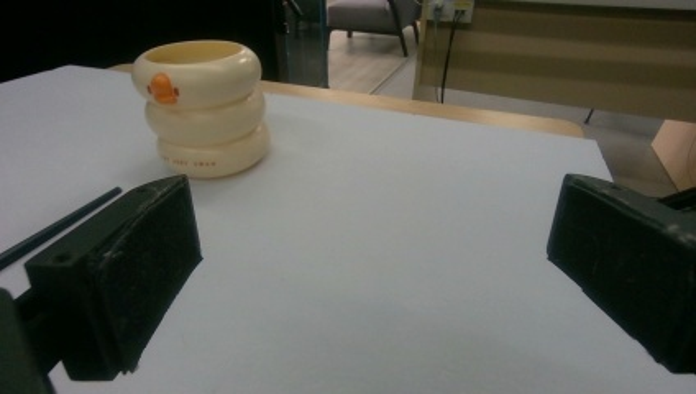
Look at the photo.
Prompt: More than 60 millimeters wide: is that true of the cream ribbed holder at (196,77)?
Response: yes

Prompt: Depth estimate for the cream ribbed holder at (196,77), please. Tell me briefly.
Response: 265 millimeters or so.

